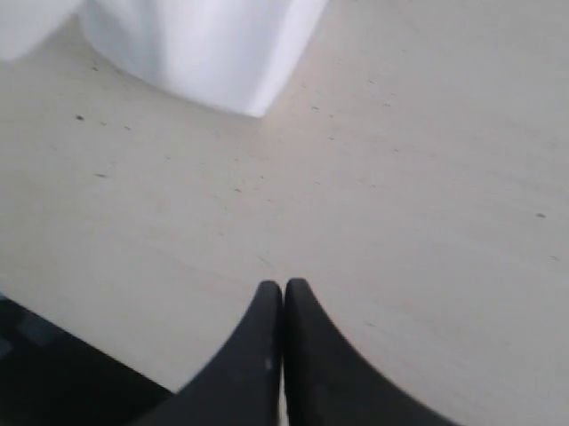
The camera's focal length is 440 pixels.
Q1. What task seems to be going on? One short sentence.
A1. The gripper seems to be working near a white cloth or sheet on a pale surface.

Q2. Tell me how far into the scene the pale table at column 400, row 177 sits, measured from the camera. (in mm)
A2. 310 mm

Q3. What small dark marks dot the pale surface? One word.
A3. Specks

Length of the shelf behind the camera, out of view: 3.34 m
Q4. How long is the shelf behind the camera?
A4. It is 3.34 m long.

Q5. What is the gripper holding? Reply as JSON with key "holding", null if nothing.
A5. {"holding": null}

